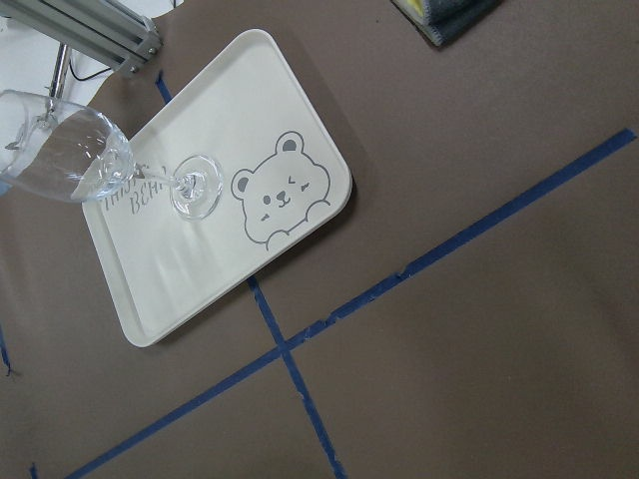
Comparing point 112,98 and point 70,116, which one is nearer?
point 70,116

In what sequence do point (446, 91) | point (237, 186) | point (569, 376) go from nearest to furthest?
point (569, 376)
point (446, 91)
point (237, 186)

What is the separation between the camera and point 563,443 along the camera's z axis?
316 mm

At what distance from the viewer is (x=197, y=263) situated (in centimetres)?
48.1

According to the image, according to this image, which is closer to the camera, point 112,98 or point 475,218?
point 475,218

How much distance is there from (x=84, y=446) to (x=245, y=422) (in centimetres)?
23.5

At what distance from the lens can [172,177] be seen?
510 mm

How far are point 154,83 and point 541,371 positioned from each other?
1.619 feet

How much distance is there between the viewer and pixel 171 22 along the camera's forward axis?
536 mm

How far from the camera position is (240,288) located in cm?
45.5

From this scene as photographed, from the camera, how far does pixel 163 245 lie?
0.507 meters

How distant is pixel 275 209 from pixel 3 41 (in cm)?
82.7

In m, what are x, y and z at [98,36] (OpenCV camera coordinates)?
(-0.237, -0.215, 0.490)

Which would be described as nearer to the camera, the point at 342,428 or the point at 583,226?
the point at 583,226

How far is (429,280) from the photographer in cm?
37.0

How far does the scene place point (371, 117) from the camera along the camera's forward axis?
0.408 metres

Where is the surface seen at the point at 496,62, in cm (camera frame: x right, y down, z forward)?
(13.8, -13.8, 36.3)

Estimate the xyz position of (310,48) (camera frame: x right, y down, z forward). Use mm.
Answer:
(-10, -183, 446)

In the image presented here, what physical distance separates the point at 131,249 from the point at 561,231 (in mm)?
438

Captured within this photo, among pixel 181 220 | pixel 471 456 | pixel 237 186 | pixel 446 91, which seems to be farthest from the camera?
pixel 181 220

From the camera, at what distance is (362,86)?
41.5 cm

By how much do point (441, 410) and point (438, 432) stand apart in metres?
0.017

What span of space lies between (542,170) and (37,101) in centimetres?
37.4
